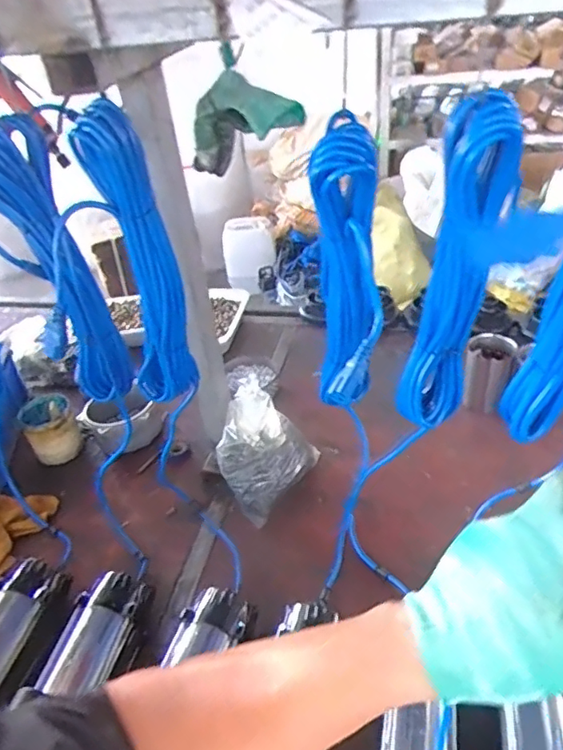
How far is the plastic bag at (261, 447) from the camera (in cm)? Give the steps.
Opposite edges: (227, 373), (297, 482)
Actual size ≈ 22.9 cm
Size in pixels = √((297 - 227)² + (482 - 373)²) = 130 px
Focal length ≈ 560 px
Distance from the camera = focal length · actual size / size in pixels = 560 · 22.9 / 130 = 98.6 cm
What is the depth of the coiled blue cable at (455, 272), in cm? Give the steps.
Opposite edges: (494, 89), (431, 429)
Actual size ≈ 34.6 cm
Size in pixels = √((494 - 431)² + (429 - 89)²) = 346 px
Distance from the camera = focal length · actual size / size in pixels = 560 · 34.6 / 346 = 56.0 cm
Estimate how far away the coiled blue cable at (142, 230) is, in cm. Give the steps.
Opposite edges: (94, 99), (178, 397)
Actual size ≈ 35.2 cm
Size in pixels = √((178 - 94)² + (397 - 99)²) = 310 px
Distance from the camera = focal length · actual size / size in pixels = 560 · 35.2 / 310 = 63.6 cm
